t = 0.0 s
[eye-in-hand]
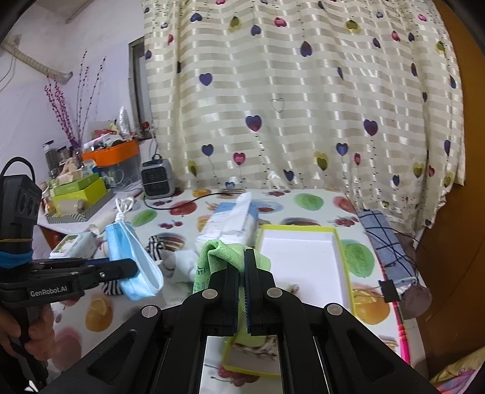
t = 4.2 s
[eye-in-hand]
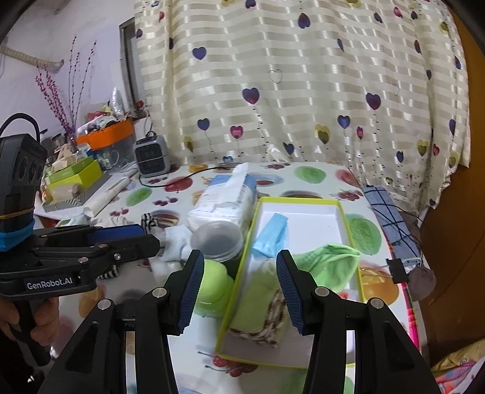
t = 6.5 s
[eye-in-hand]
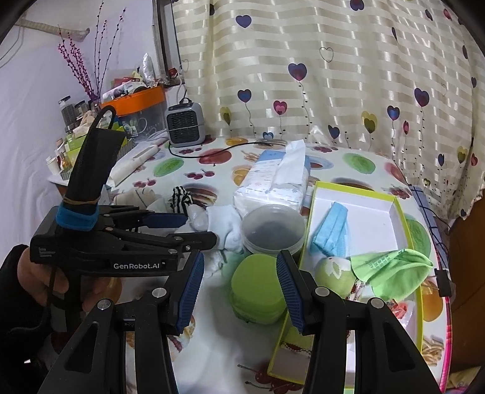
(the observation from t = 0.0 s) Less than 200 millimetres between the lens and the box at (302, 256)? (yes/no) No.
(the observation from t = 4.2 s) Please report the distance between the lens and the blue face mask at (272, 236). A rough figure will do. I'd estimate 268 millimetres.
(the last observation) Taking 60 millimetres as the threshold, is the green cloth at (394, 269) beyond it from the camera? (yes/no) Yes.
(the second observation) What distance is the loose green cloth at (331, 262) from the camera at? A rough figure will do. I'd say 192 millimetres.
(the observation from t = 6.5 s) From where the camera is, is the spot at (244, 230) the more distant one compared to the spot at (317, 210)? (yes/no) No.
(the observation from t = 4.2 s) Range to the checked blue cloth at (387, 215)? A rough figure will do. It's about 544 millimetres away.
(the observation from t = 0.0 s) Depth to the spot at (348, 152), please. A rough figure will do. Maybe 598 millimetres.
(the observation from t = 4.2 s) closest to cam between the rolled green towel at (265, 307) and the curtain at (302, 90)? The rolled green towel.
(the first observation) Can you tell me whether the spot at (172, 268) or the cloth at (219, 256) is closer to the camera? It's the cloth at (219, 256).
